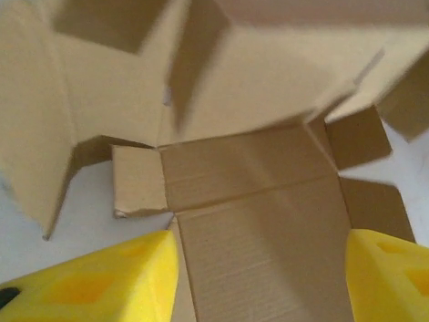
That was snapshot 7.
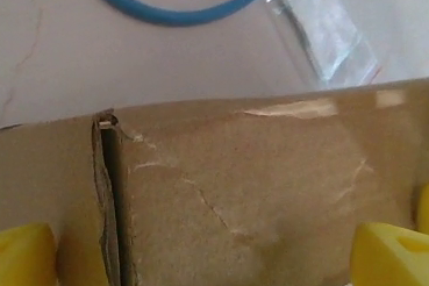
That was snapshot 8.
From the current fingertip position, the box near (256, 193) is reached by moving one centimetre to the right, one centimetre up and one centimetre forward.
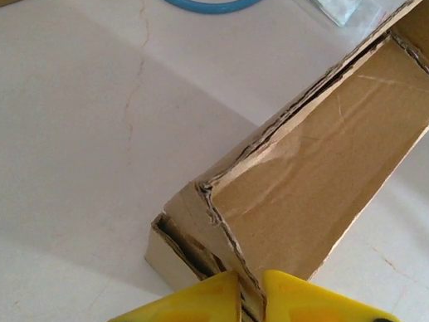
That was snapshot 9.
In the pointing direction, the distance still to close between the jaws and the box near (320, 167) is four centimetres.
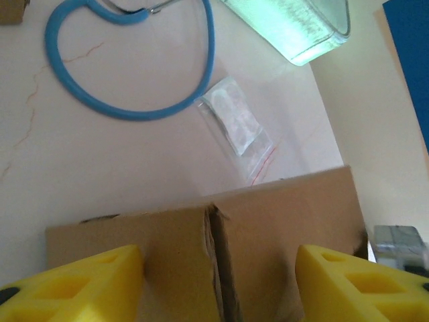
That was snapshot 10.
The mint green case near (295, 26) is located forty centimetres from the end effector's fingertips.
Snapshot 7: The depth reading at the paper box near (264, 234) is twenty-seven centimetres.
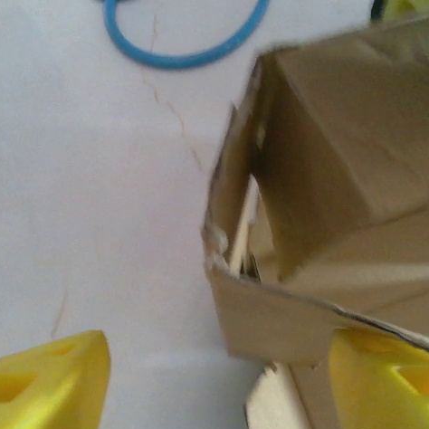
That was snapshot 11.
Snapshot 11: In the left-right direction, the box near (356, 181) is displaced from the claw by three centimetres to the right.
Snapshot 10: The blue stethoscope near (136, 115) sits nineteen centimetres from the gripper's fingertips.
